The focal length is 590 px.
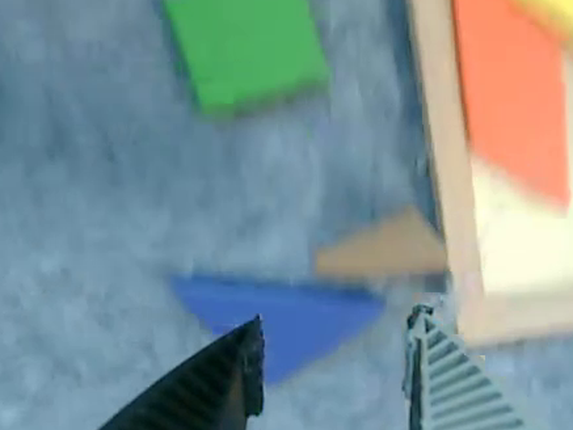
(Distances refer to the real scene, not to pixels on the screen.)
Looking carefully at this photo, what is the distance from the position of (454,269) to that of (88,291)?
0.112 m

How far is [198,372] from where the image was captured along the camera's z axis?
0.108 meters

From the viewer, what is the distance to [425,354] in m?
0.109

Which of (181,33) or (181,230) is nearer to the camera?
(181,33)

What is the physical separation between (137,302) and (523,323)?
0.389ft

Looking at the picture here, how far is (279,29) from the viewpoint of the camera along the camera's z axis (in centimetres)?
15.3

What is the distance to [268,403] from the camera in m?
0.195

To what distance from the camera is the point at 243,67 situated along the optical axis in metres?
0.156

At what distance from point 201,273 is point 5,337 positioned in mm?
69

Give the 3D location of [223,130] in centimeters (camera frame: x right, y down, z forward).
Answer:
(-1.8, -2.4, 17.0)

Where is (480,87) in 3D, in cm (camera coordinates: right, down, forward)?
(5.0, -3.3, 15.5)

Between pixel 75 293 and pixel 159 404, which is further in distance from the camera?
pixel 75 293

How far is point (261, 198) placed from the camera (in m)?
0.175

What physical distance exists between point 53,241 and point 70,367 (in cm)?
4.4

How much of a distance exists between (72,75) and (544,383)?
6.76 inches

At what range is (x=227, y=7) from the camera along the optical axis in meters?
0.152

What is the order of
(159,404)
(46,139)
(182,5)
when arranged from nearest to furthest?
(159,404) → (182,5) → (46,139)

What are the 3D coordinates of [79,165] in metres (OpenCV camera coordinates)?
(-0.060, -0.014, 0.175)

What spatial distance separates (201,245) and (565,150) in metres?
0.107

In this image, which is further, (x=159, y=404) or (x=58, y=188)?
(x=58, y=188)

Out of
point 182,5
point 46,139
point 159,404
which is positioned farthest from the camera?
point 46,139

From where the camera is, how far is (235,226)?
17.8 centimetres

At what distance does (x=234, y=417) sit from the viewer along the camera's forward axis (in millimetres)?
108
